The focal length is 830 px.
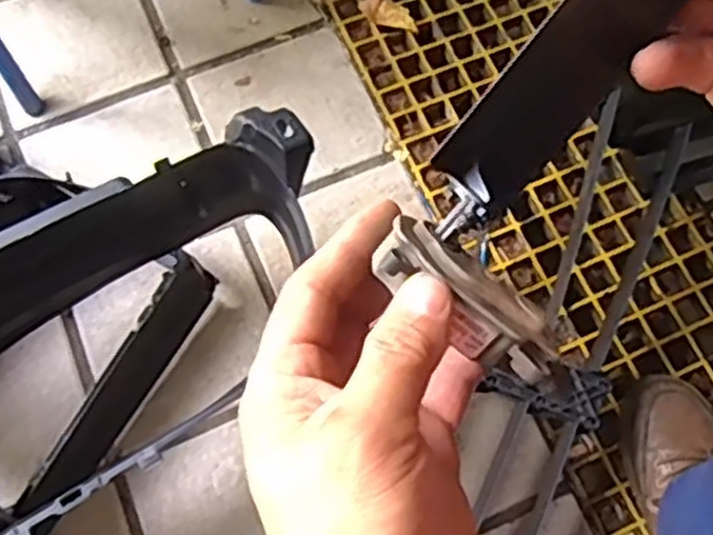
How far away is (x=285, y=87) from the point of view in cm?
104.8

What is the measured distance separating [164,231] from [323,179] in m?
0.222

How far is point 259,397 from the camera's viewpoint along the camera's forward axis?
0.944 ft

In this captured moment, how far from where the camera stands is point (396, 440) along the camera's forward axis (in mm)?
255

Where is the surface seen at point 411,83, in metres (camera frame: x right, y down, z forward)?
(0.071, -0.235, 1.040)

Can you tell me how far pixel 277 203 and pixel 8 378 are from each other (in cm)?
36.6

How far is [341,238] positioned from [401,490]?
0.109 m

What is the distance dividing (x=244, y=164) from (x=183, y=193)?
69 millimetres

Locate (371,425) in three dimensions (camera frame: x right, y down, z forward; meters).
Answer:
(0.005, 0.047, 0.252)

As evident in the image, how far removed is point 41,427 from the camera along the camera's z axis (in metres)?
0.916

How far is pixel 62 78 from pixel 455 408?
35.32 inches

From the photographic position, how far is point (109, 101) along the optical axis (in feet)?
3.463

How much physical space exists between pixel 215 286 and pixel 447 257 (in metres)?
0.669

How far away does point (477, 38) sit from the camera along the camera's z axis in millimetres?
1061

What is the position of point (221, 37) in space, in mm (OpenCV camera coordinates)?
(-176, -304, 1086)

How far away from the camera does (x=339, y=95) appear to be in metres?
1.038

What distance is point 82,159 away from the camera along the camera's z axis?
102.8cm

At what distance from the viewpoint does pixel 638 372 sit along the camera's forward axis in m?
0.920
